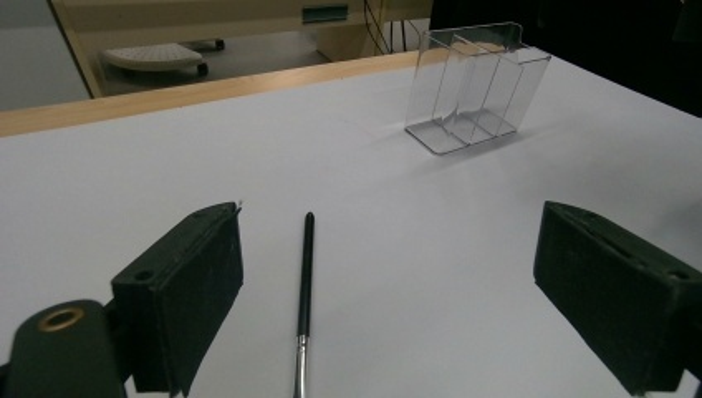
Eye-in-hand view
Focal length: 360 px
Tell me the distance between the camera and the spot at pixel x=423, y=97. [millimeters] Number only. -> 345
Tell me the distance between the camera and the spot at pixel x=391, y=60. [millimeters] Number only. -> 587
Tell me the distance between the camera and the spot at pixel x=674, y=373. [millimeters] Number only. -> 64
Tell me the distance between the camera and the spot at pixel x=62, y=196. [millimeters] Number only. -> 271
